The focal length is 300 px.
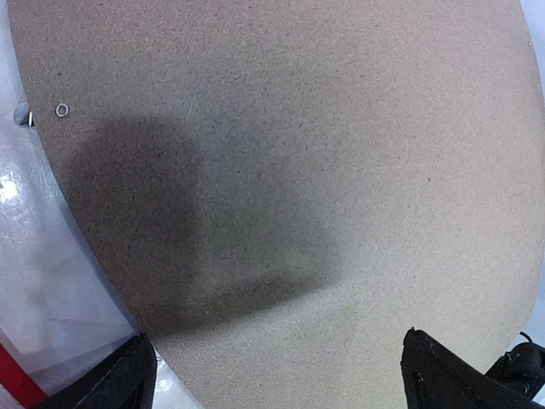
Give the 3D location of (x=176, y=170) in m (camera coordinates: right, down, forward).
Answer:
(-0.030, -0.011, 0.089)

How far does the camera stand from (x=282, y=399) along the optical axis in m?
0.125

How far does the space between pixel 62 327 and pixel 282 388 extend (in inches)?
3.90

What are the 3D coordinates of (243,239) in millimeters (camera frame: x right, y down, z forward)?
(-10, 11, 101)

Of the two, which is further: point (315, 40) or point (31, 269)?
point (315, 40)

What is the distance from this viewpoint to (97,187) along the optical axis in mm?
80

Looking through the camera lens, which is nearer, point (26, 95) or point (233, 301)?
point (26, 95)

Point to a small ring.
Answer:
(62, 110)

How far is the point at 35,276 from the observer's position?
0.072 metres

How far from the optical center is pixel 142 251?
8.8 centimetres

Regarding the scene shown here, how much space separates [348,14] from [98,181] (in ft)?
0.357

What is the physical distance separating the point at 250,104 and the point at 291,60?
22mm

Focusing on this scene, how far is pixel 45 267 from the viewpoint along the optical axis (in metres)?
0.074

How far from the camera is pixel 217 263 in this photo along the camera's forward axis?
0.099 meters

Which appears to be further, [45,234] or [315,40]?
[315,40]

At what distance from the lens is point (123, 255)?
86mm

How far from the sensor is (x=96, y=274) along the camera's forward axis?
0.275 feet
